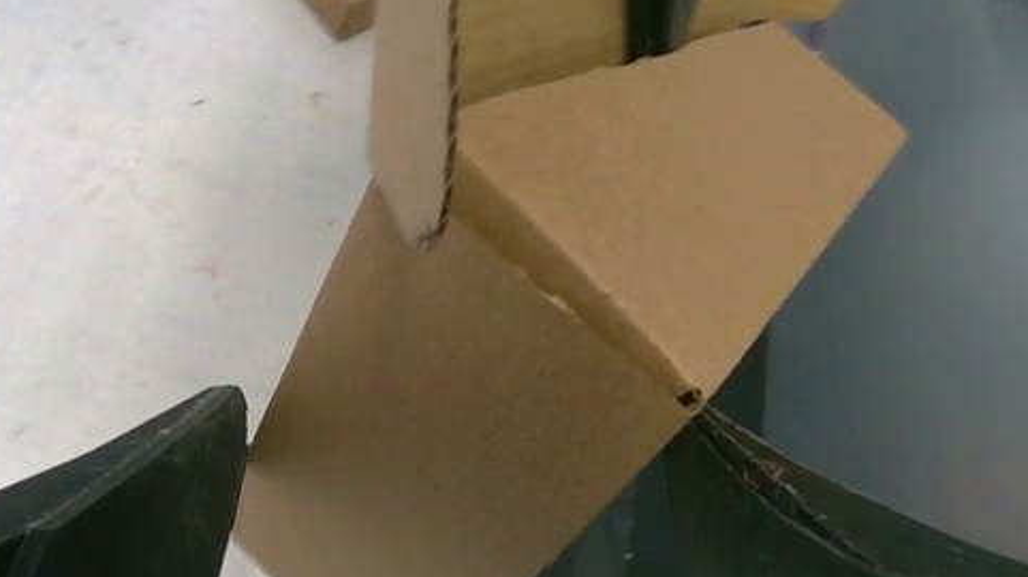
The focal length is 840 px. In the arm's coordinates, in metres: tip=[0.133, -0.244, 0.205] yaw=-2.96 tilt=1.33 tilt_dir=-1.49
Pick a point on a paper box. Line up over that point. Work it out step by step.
Paper box: pixel (582, 231)
Where the gripper would land: (452, 413)
Offset right in the picture ≈ -0.002 m
Offset up in the picture ≈ 0.009 m
Picture right, in the arm's axes = (cos(yaw), sin(yaw)) = (cos(-2.96), sin(-2.96)) = (-0.984, -0.181)
Picture up, in the arm's axes = (-sin(yaw), cos(yaw)) = (0.181, -0.984)
Move = offset right × picture right + offset up × picture up = -0.002 × (-0.984, -0.181) + 0.009 × (0.181, -0.984) = (0.004, -0.008) m
Goal = tip + move = (0.133, -0.244) + (0.004, -0.008) = (0.137, -0.252) m
Length of the move = √(0.004² + (-0.008)²) = 0.009 m
Lined up before the move (within 0.02 m)? 0.009 < 0.02, so yes
